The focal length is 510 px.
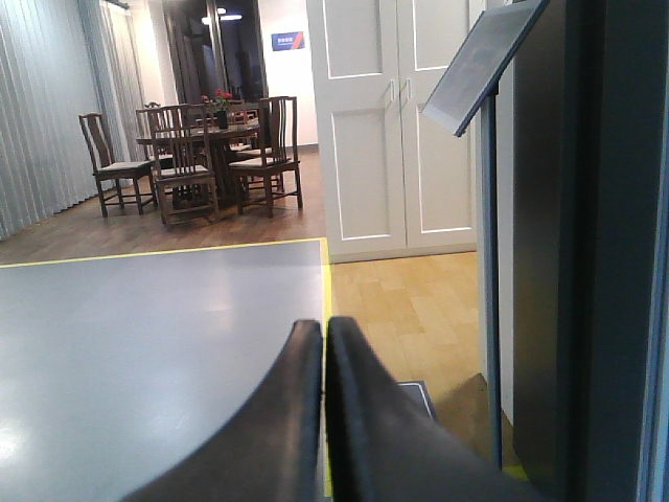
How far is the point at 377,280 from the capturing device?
2925 mm

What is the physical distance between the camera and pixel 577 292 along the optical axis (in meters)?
0.384

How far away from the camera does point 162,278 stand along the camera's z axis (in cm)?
327.6

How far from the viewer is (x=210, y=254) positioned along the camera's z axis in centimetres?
366.2

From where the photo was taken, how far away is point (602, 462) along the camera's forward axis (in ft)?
1.245

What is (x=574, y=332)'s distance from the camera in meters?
0.395

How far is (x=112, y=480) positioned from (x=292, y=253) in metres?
2.091

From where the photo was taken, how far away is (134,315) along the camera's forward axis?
8.970 feet

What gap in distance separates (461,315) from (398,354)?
452 mm

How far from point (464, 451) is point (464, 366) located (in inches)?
80.62

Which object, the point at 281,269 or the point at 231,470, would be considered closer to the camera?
the point at 231,470

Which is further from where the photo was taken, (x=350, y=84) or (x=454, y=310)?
(x=350, y=84)

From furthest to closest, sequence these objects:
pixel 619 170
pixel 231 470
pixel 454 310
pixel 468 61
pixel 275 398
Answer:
pixel 454 310, pixel 468 61, pixel 619 170, pixel 275 398, pixel 231 470

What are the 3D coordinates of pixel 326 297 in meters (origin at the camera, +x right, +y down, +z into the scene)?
(0.024, 0.373, 2.707)

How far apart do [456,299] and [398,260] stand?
68.7 centimetres

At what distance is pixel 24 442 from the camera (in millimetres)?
1750

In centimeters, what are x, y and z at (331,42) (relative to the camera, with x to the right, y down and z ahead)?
(5.6, -105.9, 299.0)
